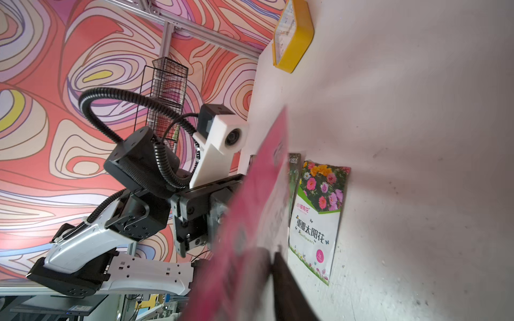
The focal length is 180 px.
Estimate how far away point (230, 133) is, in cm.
18.1
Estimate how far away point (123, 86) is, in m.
0.682
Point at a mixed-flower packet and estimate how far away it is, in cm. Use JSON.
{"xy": [320, 195], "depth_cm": 27.8}
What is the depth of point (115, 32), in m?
0.662
